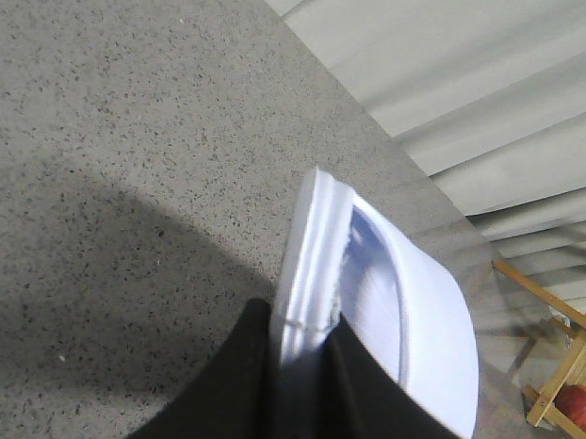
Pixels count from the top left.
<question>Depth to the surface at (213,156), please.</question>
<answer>34.7 cm</answer>
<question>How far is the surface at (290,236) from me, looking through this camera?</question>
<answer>10.5 cm</answer>
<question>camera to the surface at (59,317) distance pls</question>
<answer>22.6 cm</answer>
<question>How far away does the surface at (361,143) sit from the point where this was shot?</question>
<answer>57.8 cm</answer>
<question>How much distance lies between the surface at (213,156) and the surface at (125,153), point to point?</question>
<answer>7.7 cm</answer>
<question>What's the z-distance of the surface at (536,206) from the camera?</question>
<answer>87.5 cm</answer>
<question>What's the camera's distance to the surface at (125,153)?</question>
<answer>28.3 cm</answer>
